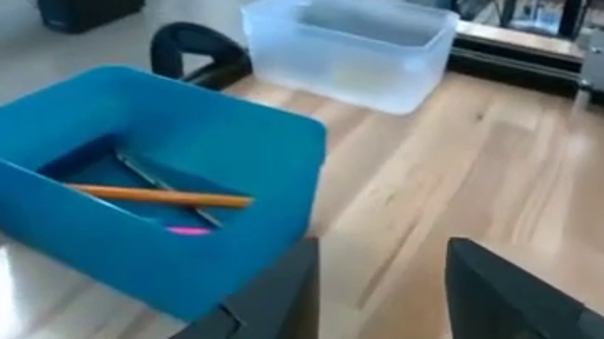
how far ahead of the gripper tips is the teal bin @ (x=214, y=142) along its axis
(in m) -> 0.258 m.
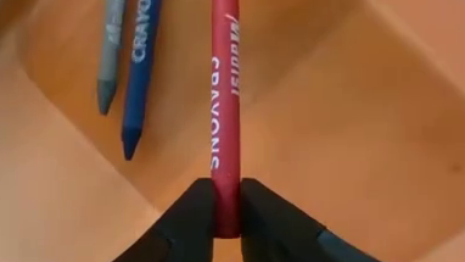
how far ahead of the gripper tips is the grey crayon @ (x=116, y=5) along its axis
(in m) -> 0.051 m.
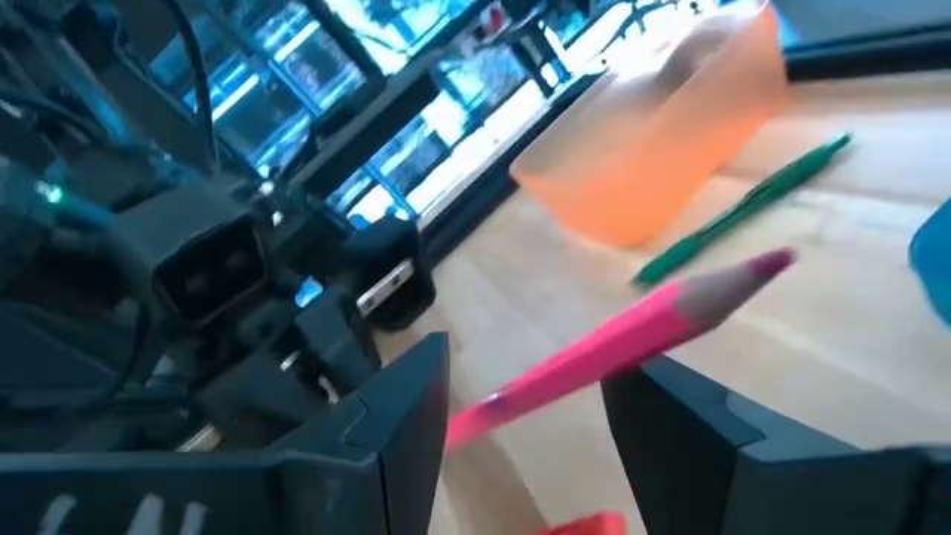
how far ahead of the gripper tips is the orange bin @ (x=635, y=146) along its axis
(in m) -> 0.217 m.
